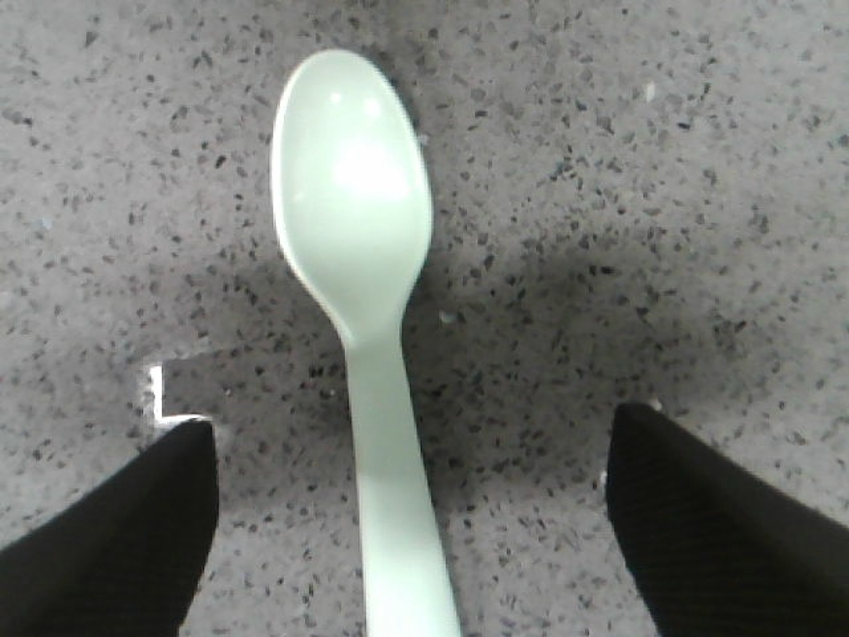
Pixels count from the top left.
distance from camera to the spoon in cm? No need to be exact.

13

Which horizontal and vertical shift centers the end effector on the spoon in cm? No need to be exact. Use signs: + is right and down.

(-1, -4)

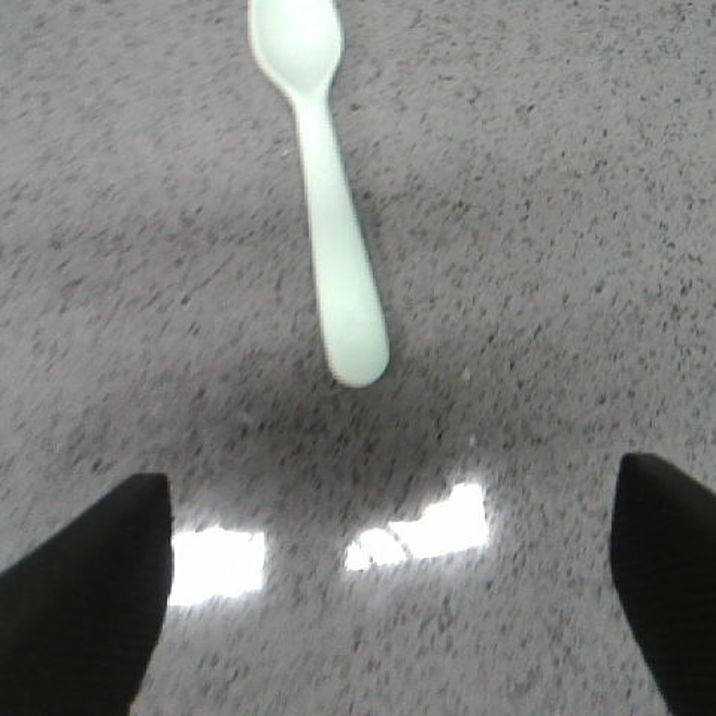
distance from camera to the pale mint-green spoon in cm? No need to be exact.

27

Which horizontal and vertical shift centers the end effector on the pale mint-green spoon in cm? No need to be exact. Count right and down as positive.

(-3, -7)

